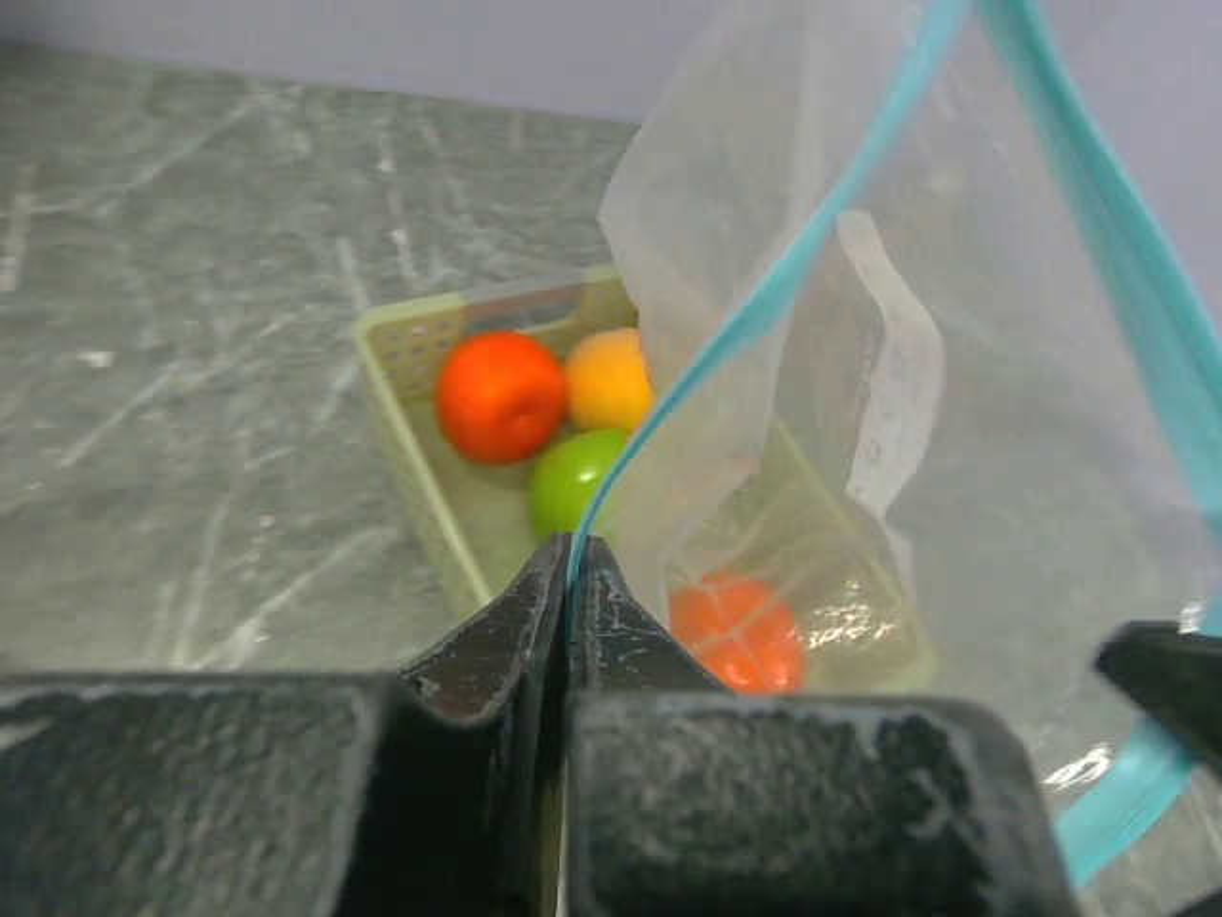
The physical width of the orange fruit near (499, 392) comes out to 7 cm.
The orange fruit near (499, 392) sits 41 cm from the camera.
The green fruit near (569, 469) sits 40 cm from the camera.
